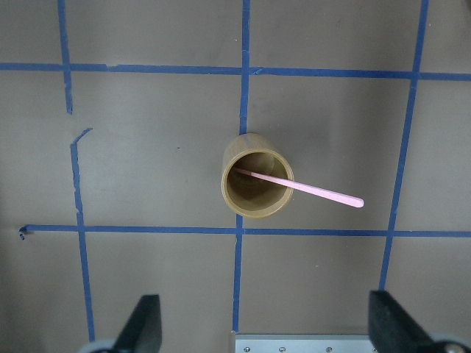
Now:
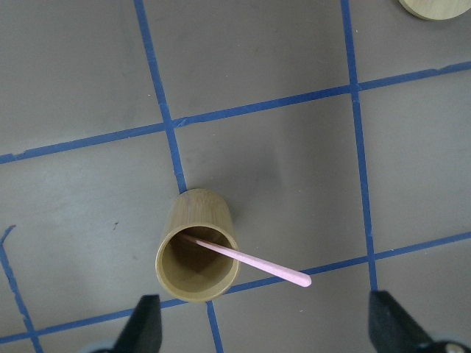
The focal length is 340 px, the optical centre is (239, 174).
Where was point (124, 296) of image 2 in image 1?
[168, 214]
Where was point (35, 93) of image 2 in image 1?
[140, 15]
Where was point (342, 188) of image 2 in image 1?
[381, 164]
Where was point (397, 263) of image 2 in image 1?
[411, 244]
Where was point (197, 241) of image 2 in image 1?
[252, 173]
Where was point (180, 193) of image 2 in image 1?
[240, 134]
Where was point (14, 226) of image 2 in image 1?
[91, 129]
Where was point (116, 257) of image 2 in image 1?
[170, 178]
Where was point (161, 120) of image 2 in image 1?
[240, 65]
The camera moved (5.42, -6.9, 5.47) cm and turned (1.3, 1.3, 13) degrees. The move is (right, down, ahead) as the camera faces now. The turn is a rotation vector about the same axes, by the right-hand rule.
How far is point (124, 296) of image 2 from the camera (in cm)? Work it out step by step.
Match in image 1: (168, 214)
Lens distortion: small
Corrected for the turn = (168, 214) rotated by (-1.3, -1.3, -13) degrees = (172, 238)
Disparity in y = 238 - 296 = -58 px
Pixels from centre = 238 - 174 = 64 px
Depth = (focal length * move down - pixels from centre * move ahead) / disparity = (340 * (-6.9) - 64 * 5.47) / (-58) = (-2346 - 350.08) / (-58) = -2696.08 / (-58) = 46.5 cm
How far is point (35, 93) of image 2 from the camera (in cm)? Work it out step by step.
Match in image 1: (140, 15)
Lens distortion: small
Corrected for the turn = (140, 15) rotated by (-1.3, -1.3, -13) degrees = (100, 50)
Disparity in x = 100 - 35 = 65 px
Pixels from centre = 100 - 239 = -139 px
Depth = (focal length * move right - pixels from centre * move ahead) / disparity = (340 * 5.42 - (-139) * 5.47) / 65 = (1842.8 - (-760.33)) / 65 = 2603.13 / 65 = 40.0 cm
